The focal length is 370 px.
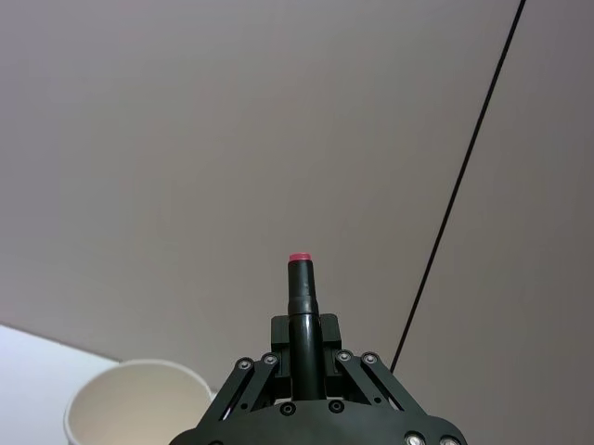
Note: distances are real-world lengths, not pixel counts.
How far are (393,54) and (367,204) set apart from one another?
0.431 feet

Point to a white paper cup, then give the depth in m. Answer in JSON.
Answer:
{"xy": [131, 404], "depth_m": 0.266}

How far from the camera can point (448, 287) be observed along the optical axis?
34.7 centimetres

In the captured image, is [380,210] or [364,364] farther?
[380,210]

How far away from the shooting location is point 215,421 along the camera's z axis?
0.362ft

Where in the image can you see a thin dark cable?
(451,203)

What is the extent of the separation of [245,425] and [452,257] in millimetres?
291

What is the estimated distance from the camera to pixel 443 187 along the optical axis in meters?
0.328

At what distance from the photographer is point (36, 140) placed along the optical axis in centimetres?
37.2

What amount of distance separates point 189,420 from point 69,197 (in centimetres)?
26.3

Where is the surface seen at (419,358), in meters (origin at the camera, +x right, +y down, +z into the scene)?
(0.125, 0.137, 0.367)

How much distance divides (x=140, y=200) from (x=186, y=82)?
4.96 inches

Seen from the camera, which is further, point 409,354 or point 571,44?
point 409,354

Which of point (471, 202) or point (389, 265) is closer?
point (471, 202)

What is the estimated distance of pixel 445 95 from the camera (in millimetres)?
310

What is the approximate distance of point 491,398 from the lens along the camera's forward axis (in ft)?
1.198

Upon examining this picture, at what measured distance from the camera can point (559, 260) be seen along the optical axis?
326 millimetres

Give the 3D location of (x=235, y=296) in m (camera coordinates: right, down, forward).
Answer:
(-0.062, 0.077, 0.382)

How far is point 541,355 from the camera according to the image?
1.139 feet
